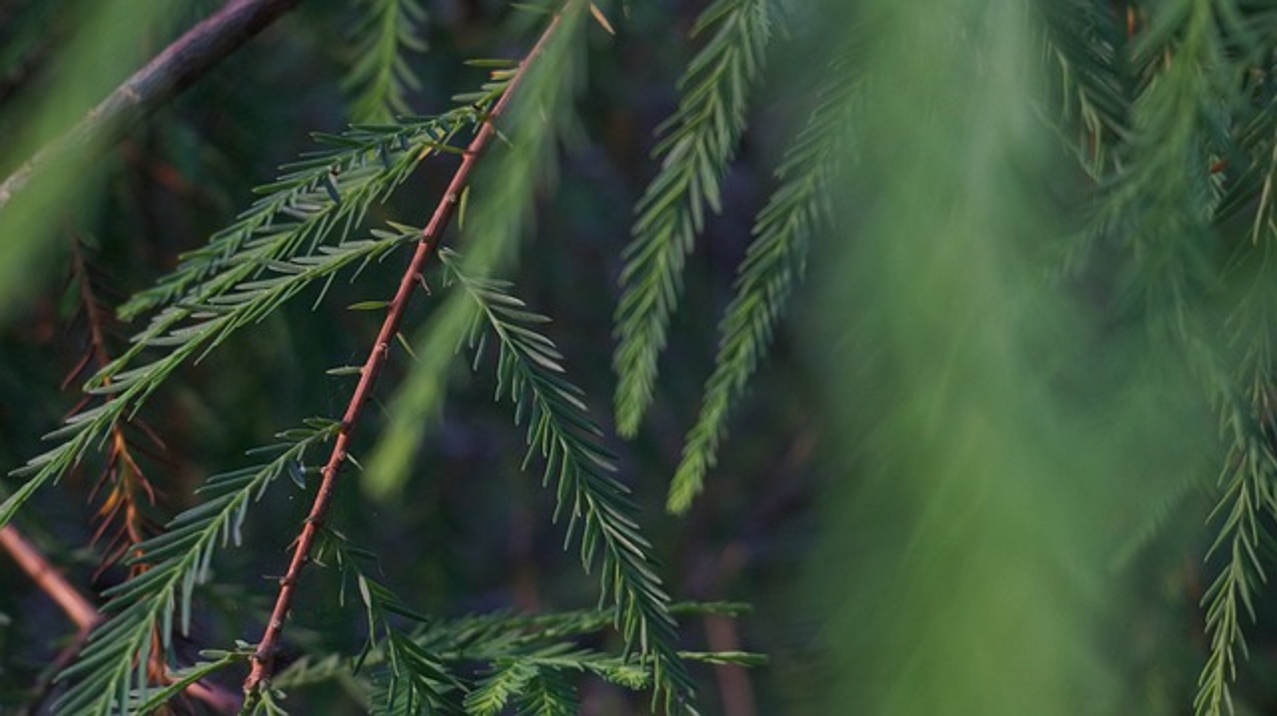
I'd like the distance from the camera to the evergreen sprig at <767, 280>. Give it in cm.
44.7 centimeters.

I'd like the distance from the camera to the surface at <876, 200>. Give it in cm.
26.0 centimeters.

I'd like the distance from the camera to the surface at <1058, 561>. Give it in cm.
24.6 centimeters.

